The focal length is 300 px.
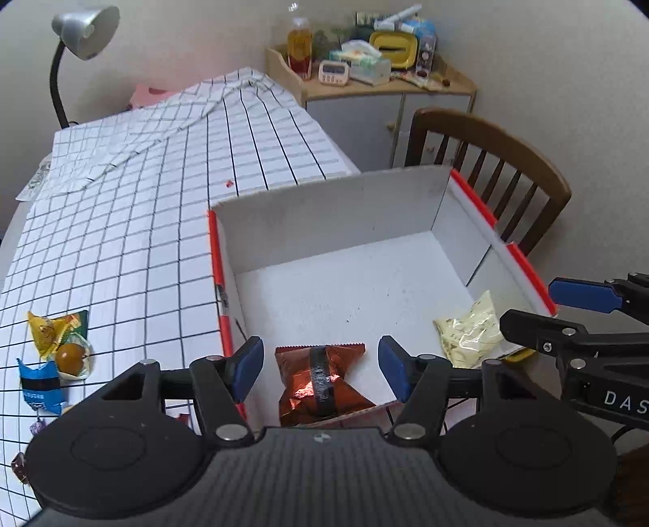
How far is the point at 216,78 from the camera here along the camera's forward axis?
26.89 inches

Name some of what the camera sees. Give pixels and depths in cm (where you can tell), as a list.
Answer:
- yellow-green packet (53, 328)
- pale yellow packet (470, 332): 27.2 cm
- copper-brown snack packet (320, 384): 21.8 cm
- checked tablecloth (121, 226): 40.7 cm
- cardboard box (348, 211): 33.3 cm
- brown round sweet (70, 358): 25.1 cm

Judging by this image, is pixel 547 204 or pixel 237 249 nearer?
pixel 237 249

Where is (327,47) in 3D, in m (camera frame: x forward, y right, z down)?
(0.722, 0.018, -0.660)

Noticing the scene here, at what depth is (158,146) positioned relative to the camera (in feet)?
1.81

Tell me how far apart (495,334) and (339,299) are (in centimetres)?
17.3

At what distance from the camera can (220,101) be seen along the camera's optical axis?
24.76 inches

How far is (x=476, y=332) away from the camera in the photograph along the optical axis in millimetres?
268

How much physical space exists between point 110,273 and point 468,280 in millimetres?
477

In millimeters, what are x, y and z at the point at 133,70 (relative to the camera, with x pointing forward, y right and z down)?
(633, -567, -603)

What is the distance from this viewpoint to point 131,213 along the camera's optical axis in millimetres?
425

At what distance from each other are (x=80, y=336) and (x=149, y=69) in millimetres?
818

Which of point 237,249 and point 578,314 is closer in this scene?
point 237,249

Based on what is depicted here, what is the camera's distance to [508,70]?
62.1cm

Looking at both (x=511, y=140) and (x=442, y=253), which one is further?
(x=511, y=140)

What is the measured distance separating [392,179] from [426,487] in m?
0.31

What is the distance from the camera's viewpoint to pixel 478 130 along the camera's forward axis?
0.62 m

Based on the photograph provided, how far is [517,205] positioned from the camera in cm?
71.5
